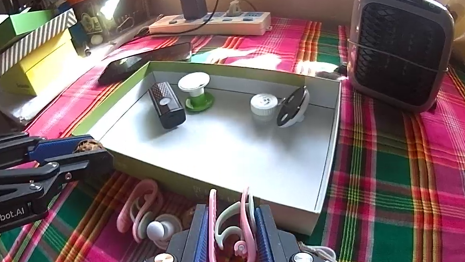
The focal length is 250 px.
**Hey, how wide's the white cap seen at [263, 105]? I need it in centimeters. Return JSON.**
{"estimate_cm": 2.6}

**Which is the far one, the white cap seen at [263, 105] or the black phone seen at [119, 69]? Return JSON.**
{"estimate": "black phone"}

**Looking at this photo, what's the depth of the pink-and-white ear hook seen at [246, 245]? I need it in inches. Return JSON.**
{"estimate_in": 4.4}

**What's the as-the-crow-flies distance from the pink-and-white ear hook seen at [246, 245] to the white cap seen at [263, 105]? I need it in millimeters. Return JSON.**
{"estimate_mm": 150}

